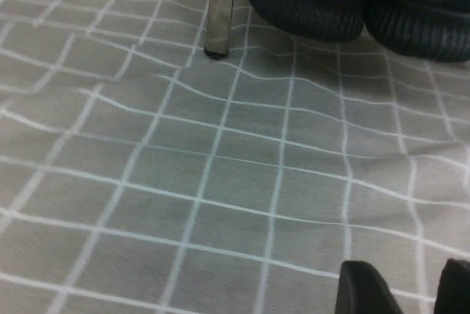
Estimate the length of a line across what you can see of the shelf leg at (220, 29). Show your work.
Real size ~ 2.1 cm
Opposite edges: (205, 28), (230, 30)
Apparent size = sqrt((230 - 205)**2 + (30 - 28)**2) = 25 px
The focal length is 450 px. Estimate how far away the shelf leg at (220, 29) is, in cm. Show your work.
Distance = focal length * real size / apparent size = 450 * 2.1 / 25 = 37.8 cm
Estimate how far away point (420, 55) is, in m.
0.31
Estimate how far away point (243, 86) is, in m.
0.37
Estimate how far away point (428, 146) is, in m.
0.35
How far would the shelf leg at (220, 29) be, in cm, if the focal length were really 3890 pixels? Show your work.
Distance = focal length * real size / apparent size = 3890 * 2.1 / 25 = 326.8 cm
